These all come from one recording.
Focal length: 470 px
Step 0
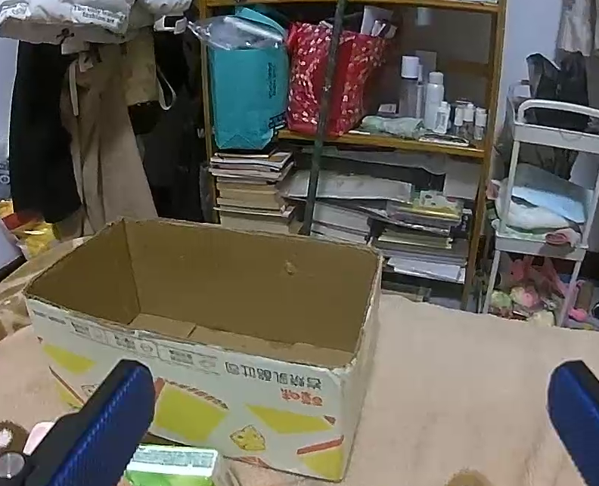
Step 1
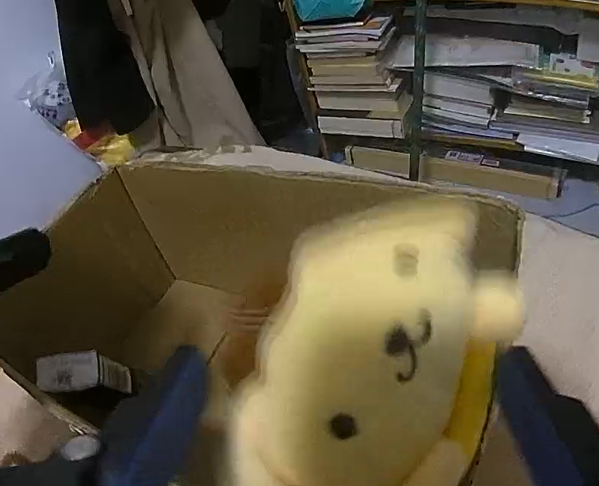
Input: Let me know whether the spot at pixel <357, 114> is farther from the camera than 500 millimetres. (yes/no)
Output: yes
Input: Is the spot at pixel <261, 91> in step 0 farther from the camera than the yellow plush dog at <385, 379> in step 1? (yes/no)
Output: yes
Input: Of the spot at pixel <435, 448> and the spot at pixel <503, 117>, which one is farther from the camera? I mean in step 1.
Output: the spot at pixel <503, 117>
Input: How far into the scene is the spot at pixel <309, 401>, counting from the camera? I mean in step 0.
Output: roughly 259 millimetres
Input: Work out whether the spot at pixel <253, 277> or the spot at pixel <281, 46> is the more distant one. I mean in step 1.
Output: the spot at pixel <281, 46>
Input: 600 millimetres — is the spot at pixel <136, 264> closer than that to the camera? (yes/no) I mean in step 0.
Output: yes
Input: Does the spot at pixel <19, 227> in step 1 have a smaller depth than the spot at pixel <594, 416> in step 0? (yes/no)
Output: no
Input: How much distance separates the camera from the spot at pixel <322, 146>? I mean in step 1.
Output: roughly 1136 millimetres
